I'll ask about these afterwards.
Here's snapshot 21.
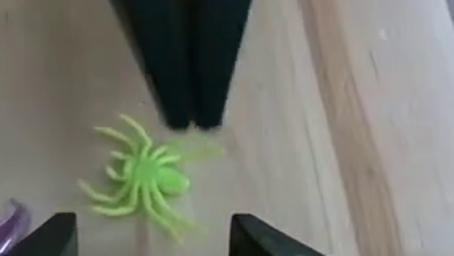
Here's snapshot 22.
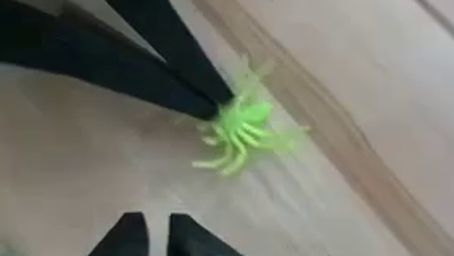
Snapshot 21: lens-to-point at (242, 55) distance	145 millimetres
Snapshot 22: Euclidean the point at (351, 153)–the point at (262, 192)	25 millimetres
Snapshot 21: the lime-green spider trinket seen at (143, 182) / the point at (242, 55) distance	45 millimetres
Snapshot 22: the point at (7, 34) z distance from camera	115 millimetres
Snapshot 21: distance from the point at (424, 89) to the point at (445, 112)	8 millimetres
